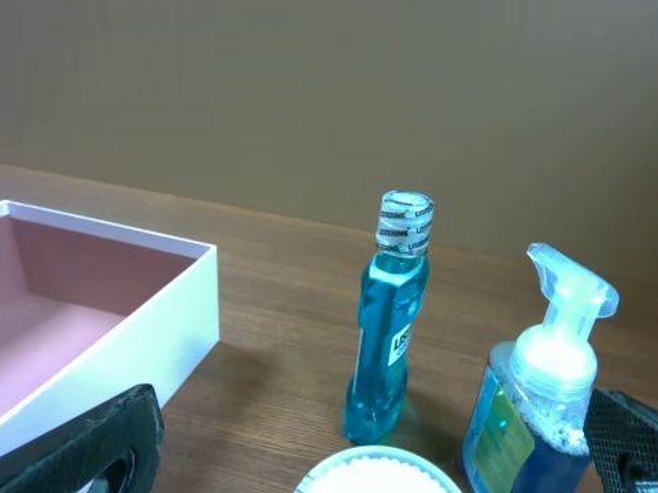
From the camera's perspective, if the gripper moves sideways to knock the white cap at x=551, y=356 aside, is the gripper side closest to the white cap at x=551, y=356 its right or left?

Right.

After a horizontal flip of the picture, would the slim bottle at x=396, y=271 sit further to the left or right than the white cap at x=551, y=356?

Right.

